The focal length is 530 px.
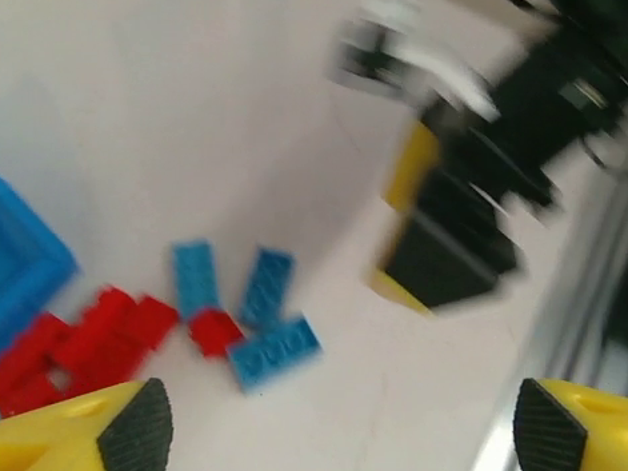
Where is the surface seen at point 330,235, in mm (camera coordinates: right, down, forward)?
(15, 0, 477)

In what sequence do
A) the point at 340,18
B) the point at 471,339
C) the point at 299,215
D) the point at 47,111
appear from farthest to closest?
the point at 340,18
the point at 47,111
the point at 299,215
the point at 471,339

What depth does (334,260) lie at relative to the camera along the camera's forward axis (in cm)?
46.4

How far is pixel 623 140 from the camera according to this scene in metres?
0.592

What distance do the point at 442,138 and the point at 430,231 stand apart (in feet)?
0.164

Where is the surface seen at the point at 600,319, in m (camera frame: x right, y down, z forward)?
(0.257, 0.075, 0.461)

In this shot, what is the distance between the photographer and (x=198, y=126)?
0.531 meters

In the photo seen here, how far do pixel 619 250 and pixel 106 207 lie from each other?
1.598 ft

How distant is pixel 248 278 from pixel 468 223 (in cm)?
23.3

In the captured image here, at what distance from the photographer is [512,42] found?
67.4 cm

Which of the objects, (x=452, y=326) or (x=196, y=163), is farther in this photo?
(x=196, y=163)

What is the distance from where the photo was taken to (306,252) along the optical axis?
465 mm

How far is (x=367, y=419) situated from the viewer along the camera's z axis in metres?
0.394

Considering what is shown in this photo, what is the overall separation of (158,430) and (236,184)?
1.360 ft

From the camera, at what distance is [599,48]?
21.2 cm

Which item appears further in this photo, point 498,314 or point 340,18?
point 340,18

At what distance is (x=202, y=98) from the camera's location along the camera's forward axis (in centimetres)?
55.3

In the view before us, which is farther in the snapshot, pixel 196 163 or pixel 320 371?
pixel 196 163

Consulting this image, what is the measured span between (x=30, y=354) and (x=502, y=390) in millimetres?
349

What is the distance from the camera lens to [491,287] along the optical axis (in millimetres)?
230

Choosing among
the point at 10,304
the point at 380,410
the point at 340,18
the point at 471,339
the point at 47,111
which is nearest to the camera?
the point at 10,304

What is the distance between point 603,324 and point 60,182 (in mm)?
503

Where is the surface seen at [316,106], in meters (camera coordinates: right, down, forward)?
(0.003, -0.141, 0.565)
